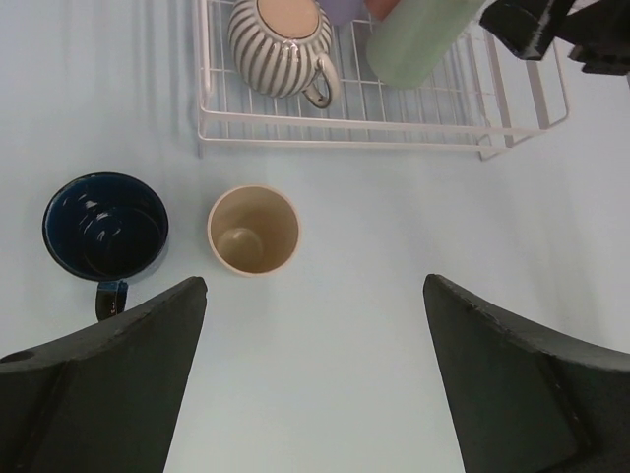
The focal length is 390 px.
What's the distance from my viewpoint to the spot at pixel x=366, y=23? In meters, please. It's about 0.523 m away.
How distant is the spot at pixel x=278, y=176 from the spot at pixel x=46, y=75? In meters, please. Approximately 0.254 m.
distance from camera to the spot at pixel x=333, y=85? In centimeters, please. Somewhere near 38.0 cm.
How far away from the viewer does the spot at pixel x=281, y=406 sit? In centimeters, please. 39.5 cm from the camera.
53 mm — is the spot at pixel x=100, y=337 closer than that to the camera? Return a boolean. False
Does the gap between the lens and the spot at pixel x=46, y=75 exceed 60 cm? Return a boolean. False
